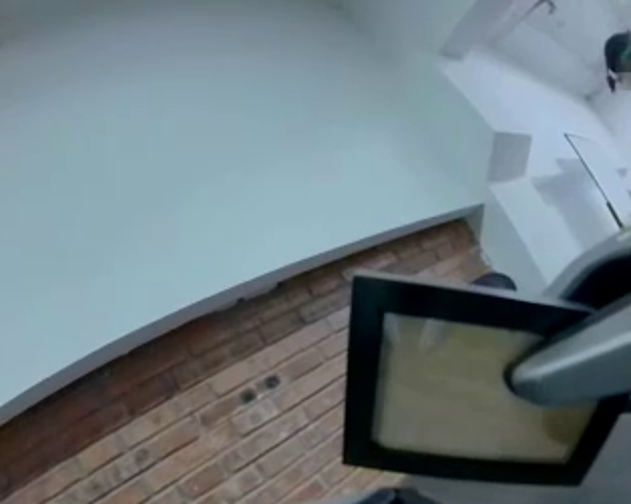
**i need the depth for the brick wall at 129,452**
0.556 m

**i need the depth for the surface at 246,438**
0.636 m

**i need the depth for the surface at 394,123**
1.221 m

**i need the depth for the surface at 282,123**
1.010 m

